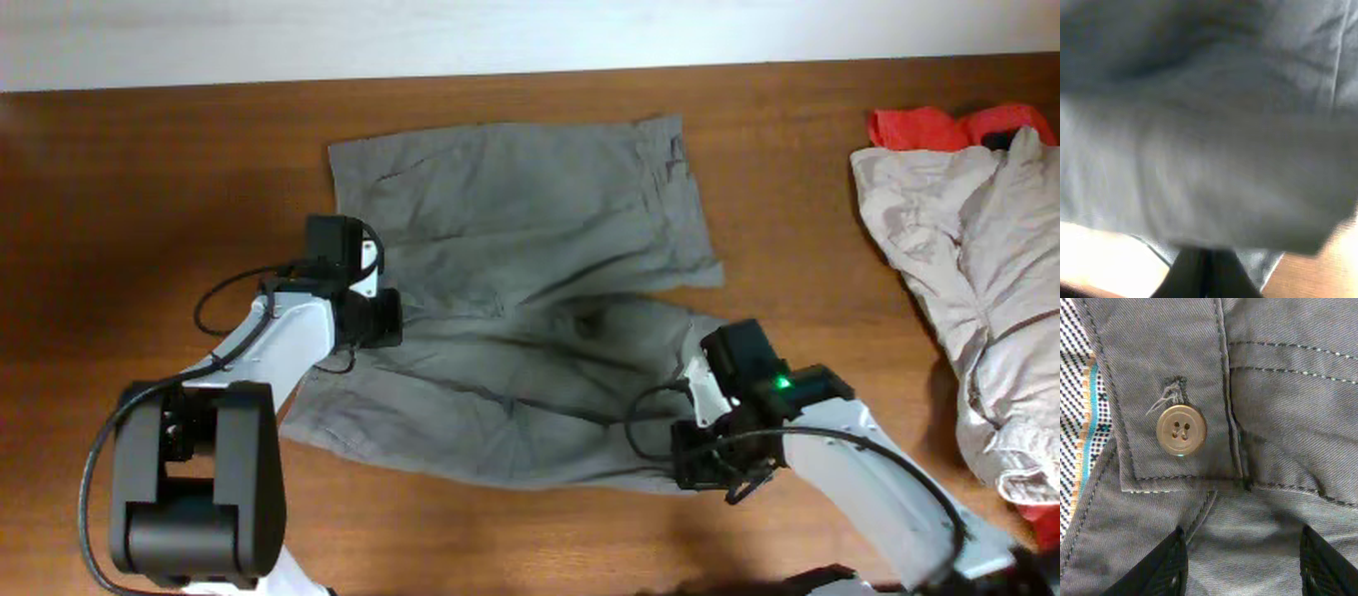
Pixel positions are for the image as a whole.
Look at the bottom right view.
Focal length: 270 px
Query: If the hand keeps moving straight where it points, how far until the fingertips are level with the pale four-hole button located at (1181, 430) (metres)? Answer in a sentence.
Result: Measured along the approach axis, the fingertips are short of the pale four-hole button located at (1181, 430) by 0.014 m.
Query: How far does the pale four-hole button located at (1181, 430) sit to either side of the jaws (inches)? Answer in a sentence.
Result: The side offset from the fingertips to the pale four-hole button located at (1181, 430) works out to 0.8 in to the left.
